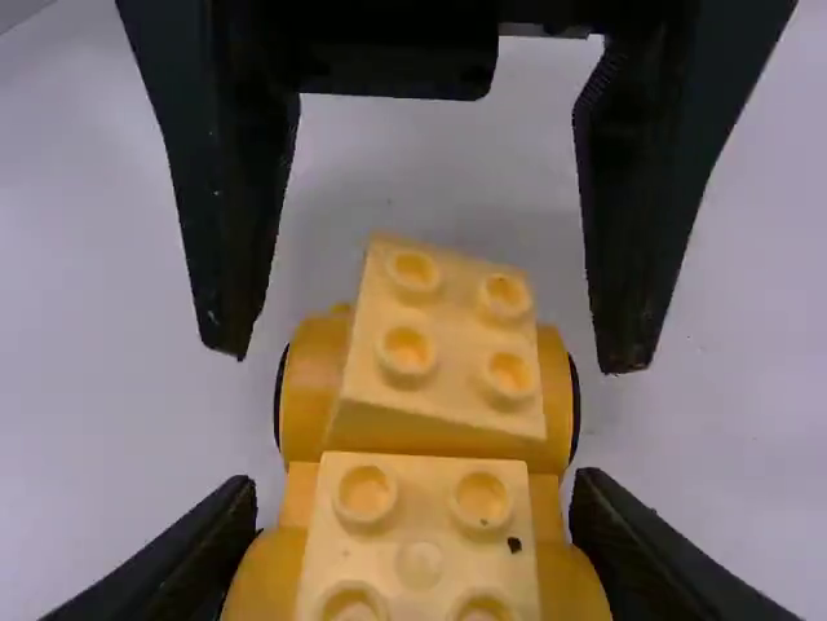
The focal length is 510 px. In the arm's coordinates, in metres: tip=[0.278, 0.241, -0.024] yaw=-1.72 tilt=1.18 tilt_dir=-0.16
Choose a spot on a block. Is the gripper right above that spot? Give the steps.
Block: pixel (418, 537)
Going straight down, the gripper lands at: (418, 502)
Offset right in the picture ~ -0.001 m
Offset up in the picture ~ -0.013 m
Picture right, in the arm's axes = (cos(yaw), sin(yaw)) = (cos(-1.72), sin(-1.72)) = (-0.149, -0.989)
Picture up, in the arm's axes = (-sin(yaw), cos(yaw)) = (0.989, -0.149)
Move = offset right * picture right + offset up * picture up = -0.001 * (-0.149, -0.989) + (-0.013) * (0.989, -0.149) = (-0.013, 0.003) m
Target = tip + move = (0.278, 0.241) + (-0.013, 0.003) = (0.265, 0.244) m
Distance to move = sqrt((-0.013)**2 + 0.003**2) = 0.013 m
Lined up (within 0.02 m)? 0.013 < 0.02, so yes
